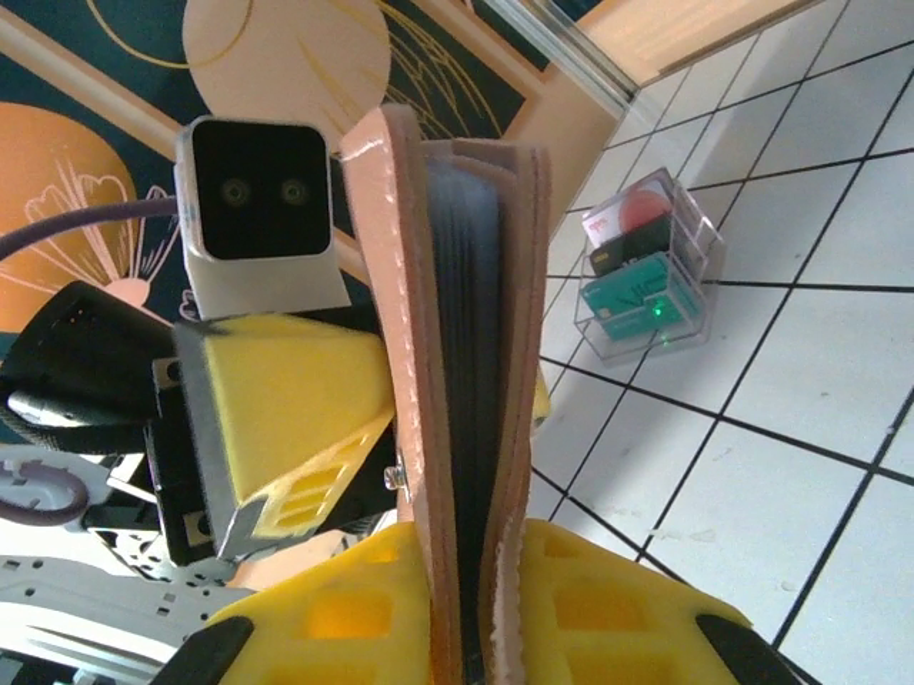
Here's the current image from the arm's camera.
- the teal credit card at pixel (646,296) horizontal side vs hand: right
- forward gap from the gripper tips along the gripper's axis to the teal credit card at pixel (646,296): 0.34 m
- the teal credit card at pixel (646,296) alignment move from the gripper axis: right: 0.14 m / down: 0.08 m
